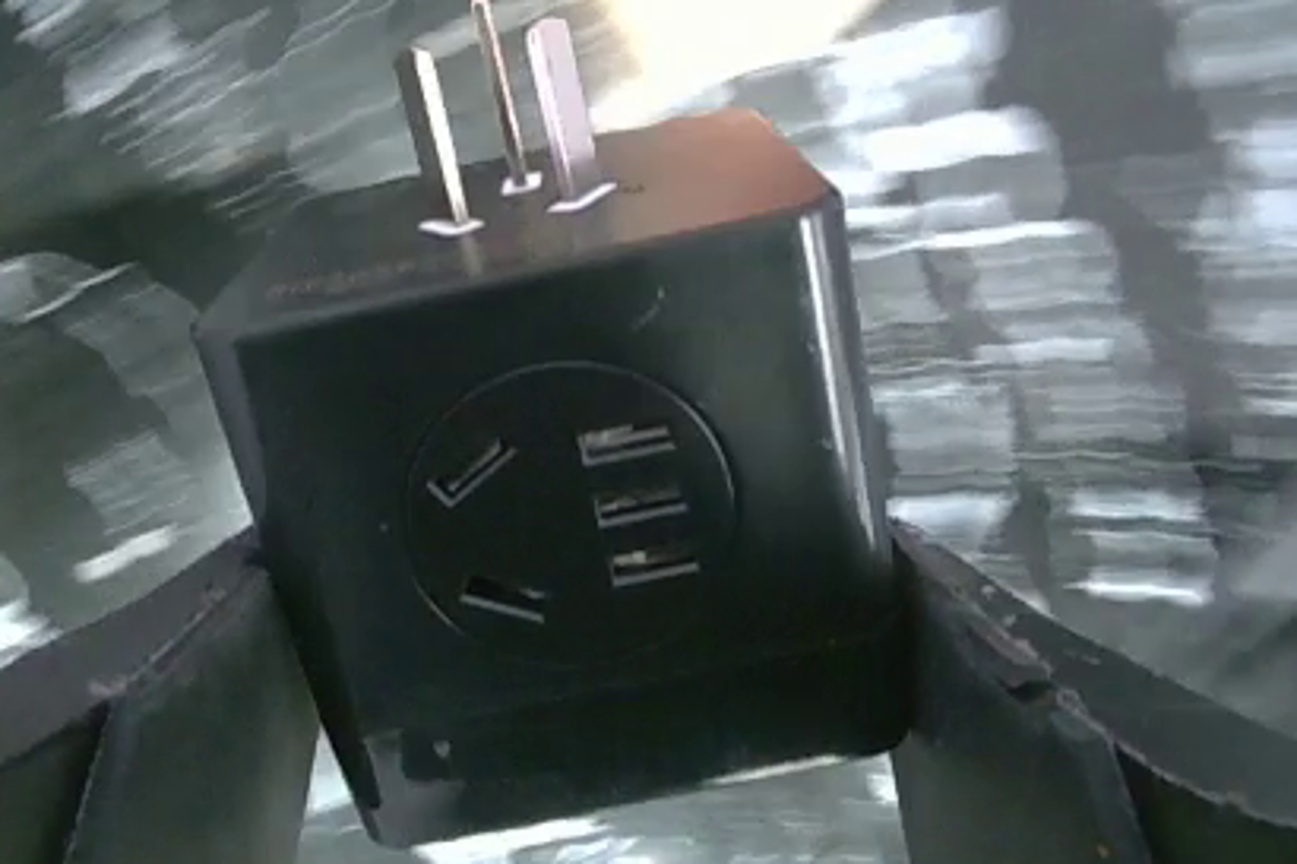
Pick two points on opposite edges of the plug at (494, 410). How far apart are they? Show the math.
Physical size ≈ 5.8 cm
Edges: (238, 462), (859, 338)
Apparent size = sqrt((859 - 238)^2 + (462 - 338)^2) = 633 px
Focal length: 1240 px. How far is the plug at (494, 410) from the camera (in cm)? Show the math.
Distance = focal length * physical size / apparent size = 1240 * 5.8 / 633 = 11.4 cm
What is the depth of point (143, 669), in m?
0.092
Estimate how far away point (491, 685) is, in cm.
11.9
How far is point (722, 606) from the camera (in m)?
0.119
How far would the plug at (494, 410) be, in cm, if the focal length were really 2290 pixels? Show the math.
Distance = focal length * physical size / apparent size = 2290 * 5.8 / 633 = 21.0 cm
